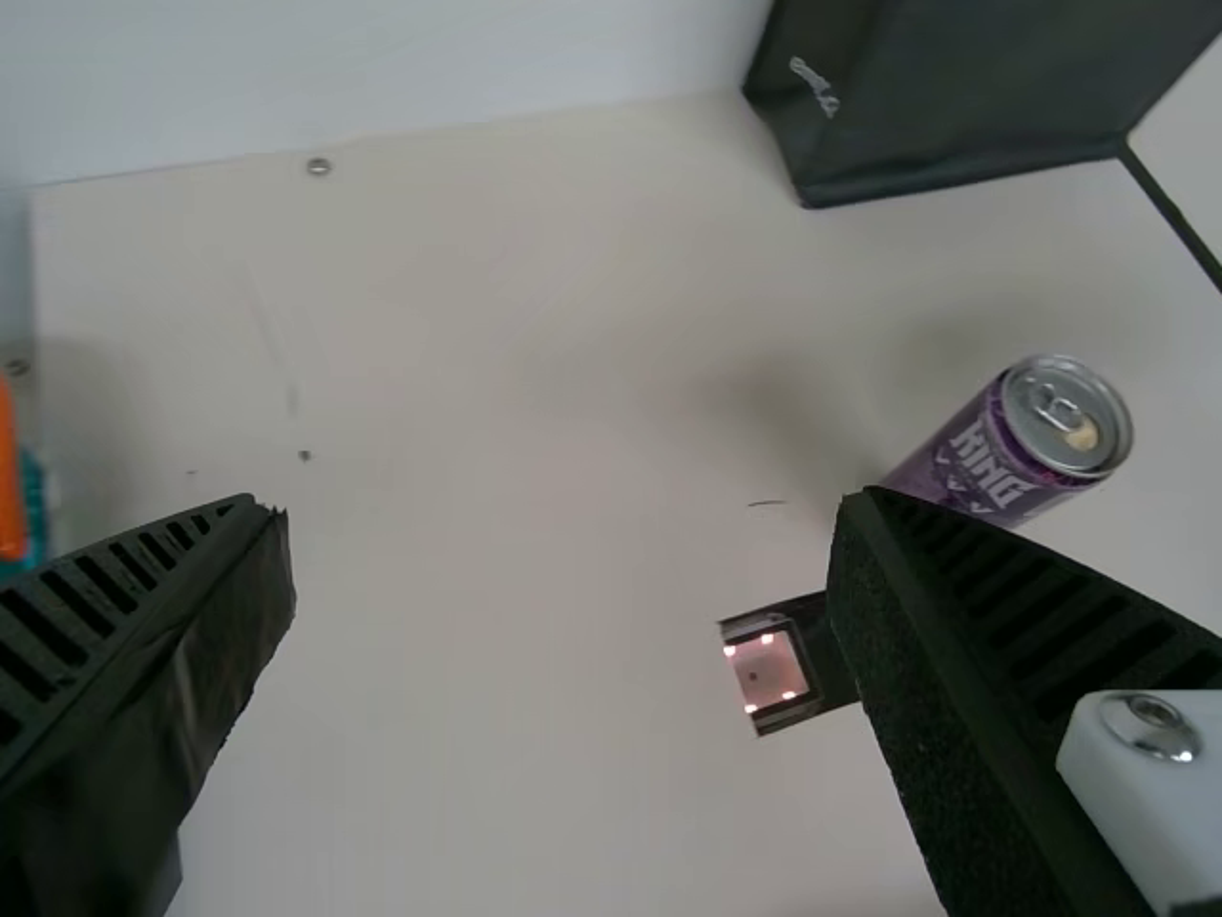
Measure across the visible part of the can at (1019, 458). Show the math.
Physical span ≈ 5.3 cm
Edge pixels: (968, 402), (1059, 502)
Apparent span = √((1059 − 968)² + (502 − 402)²) = 135 px
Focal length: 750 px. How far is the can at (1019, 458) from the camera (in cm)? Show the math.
Distance from the camera = focal length × physical span ÷ apparent span = 750 × 5.3 ÷ 135 = 29.4 cm
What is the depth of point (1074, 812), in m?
0.063
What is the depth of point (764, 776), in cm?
36.5
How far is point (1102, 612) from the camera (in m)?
0.082
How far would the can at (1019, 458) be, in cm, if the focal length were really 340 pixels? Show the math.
Distance from the camera = focal length × physical span ÷ apparent span = 340 × 5.3 ÷ 135 = 13.3 cm
